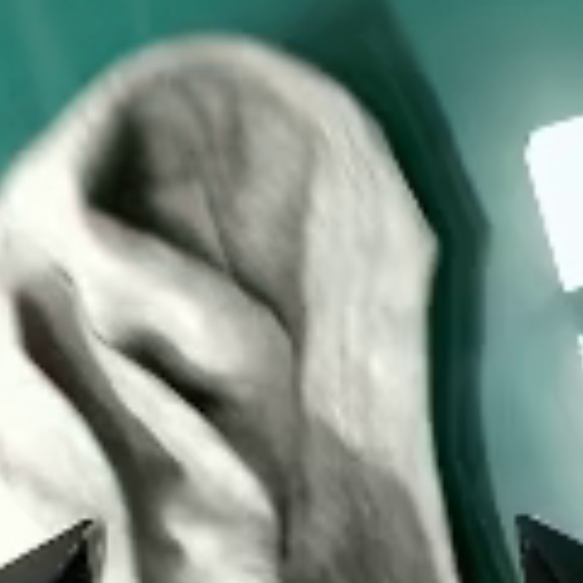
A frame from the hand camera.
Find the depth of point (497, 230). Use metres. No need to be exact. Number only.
0.21
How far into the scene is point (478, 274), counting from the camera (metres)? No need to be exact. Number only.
0.22
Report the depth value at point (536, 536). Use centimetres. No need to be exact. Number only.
16
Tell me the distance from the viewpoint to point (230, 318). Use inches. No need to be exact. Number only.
9
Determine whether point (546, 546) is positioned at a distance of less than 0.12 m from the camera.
no
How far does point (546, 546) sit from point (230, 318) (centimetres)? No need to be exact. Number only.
9
